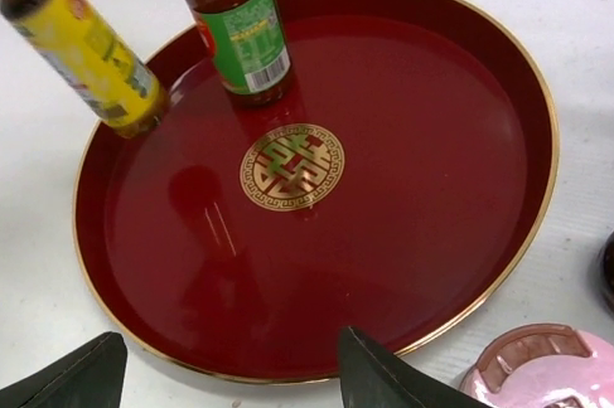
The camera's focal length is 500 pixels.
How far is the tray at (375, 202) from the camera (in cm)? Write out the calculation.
True span ≈ 29.2 cm
Edge pixels: (90, 283), (544, 81)
Apparent span = √((544 − 90)² + (283 − 81)²) = 497 px
Depth = focal length × true span ÷ apparent span = 500 × 29.2 ÷ 497 = 29.4 cm
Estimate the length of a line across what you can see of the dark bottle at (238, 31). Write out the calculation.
True span ≈ 4.8 cm
Edge pixels: (205, 42), (278, 20)
Apparent span = √((278 − 205)² + (42 − 20)²) = 76 px
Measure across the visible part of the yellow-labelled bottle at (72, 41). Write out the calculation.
True span ≈ 3.7 cm
Edge pixels: (49, 63), (100, 16)
Apparent span = √((100 − 49)² + (63 − 16)²) = 69 px
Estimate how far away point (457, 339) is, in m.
0.257
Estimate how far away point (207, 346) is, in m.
0.291
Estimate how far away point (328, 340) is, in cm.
27.2
